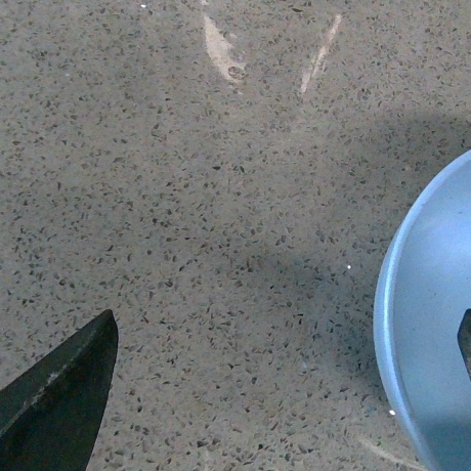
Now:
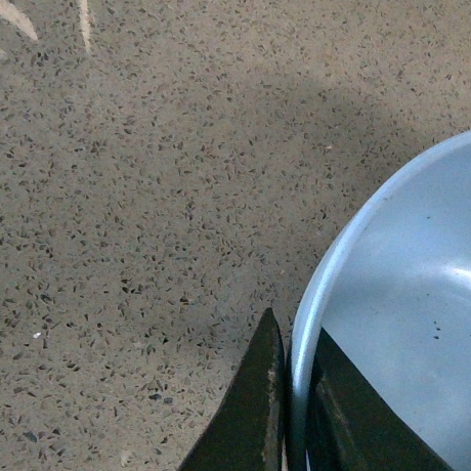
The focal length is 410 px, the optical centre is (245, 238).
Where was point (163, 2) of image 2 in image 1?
[455, 42]
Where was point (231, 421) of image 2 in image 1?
on the gripper
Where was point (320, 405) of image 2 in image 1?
on the gripper
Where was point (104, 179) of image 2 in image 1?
hidden
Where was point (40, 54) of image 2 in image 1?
[367, 92]
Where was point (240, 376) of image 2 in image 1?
on the gripper
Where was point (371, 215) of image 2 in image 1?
moved
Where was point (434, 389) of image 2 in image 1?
out of view
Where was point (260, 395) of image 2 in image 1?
on the gripper
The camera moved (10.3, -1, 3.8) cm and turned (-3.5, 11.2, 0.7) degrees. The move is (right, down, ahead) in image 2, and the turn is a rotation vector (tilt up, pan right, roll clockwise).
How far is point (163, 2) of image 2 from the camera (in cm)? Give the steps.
In image 1: (455, 42)
Lens distortion: small
Corrected for the turn = (455, 42) rotated by (3.5, -11.2, -0.7) degrees = (364, 25)
Shift in x = 364 − 163 = 201 px
Pixels from centre = 364 − 245 = 119 px
Depth = (focal length × move right − pixels from centre × move ahead) ÷ shift = (410 × 10.3 − 119 × 3.8) ÷ 201 = (4223 − 452.2) ÷ 201 = 3770.8 ÷ 201 = 18.8 cm
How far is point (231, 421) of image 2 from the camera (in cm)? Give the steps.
In image 1: it moves with the camera, so can't triangulate
Depth by eye ≈ 6.5 cm
